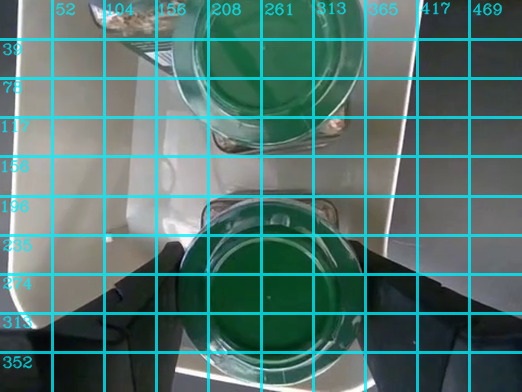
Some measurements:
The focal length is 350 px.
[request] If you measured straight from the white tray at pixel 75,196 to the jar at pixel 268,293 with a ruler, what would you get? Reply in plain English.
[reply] 11.1 cm or so.
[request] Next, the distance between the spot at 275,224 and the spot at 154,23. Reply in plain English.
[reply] roughly 7.2 cm
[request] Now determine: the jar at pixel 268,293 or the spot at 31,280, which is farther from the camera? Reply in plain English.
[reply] The more distant is the spot at 31,280.
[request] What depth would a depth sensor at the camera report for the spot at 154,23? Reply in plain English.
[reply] About 10.3 cm.
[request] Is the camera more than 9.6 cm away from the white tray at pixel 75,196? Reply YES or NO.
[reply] YES.
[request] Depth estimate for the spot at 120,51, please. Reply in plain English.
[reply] It's 17.1 cm away.
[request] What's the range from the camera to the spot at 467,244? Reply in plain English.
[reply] It's roughly 18.7 cm from the lens.
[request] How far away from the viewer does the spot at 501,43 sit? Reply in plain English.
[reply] Roughly 18.0 cm.
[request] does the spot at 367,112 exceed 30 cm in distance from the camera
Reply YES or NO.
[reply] NO.
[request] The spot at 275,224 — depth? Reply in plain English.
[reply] It's about 8.1 cm away.
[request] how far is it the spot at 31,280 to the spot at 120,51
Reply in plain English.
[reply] It comes to 11.5 cm.
